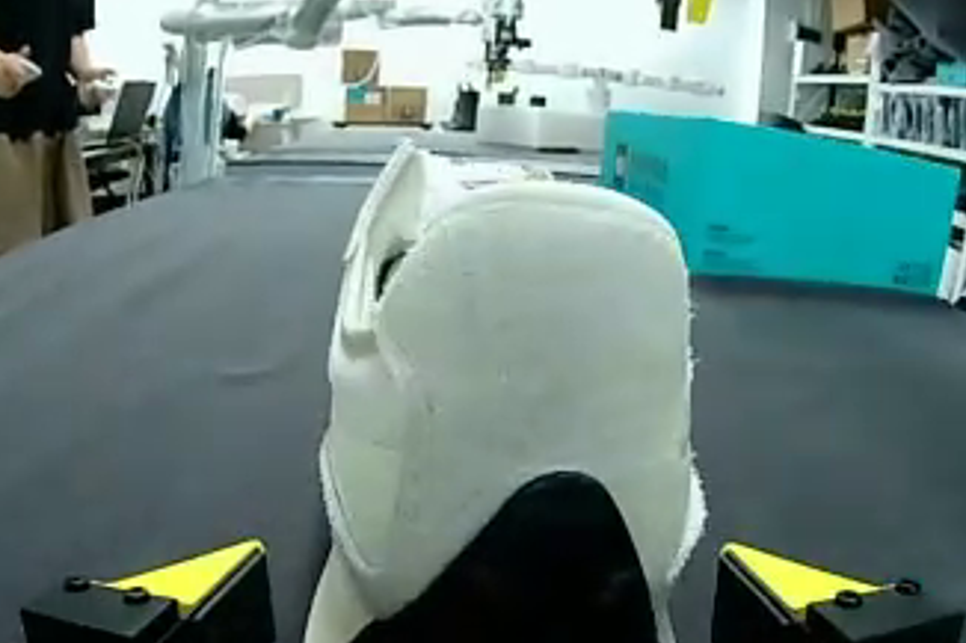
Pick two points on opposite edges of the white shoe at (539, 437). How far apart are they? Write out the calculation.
True span ≈ 6.3 cm
Edges: (332, 417), (692, 452)
Span in pixels = √((692 - 332)² + (452 - 417)²) = 362 px
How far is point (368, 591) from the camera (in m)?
0.099
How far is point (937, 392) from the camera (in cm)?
31.1
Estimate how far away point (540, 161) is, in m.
1.639
